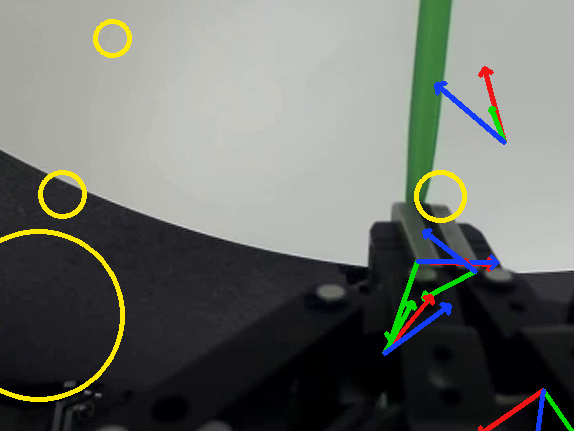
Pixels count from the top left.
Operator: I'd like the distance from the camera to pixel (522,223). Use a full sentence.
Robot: The depth at pixel (522,223) is 62 cm.
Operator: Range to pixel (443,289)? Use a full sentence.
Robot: The picture puts pixel (443,289) at a depth of 12 cm.
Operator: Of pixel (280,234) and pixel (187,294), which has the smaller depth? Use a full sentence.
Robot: Looking at pixel (280,234) and pixel (187,294), what sits nearer the lens is pixel (280,234).
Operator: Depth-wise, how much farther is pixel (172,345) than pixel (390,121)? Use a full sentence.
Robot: Relative to the camera, pixel (172,345) is deeper than pixel (390,121) by 262 cm.
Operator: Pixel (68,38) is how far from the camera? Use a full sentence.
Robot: The z-distance from the camera to pixel (68,38) is 41 cm.
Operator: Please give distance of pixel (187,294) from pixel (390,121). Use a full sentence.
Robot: The distance of pixel (187,294) from pixel (390,121) is about 222 cm.
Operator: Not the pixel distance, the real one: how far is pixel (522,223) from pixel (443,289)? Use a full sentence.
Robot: The distance of pixel (522,223) from pixel (443,289) is about 54 cm.
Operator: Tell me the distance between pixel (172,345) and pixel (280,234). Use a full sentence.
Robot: From pixel (172,345) to pixel (280,234) it is 259 cm.
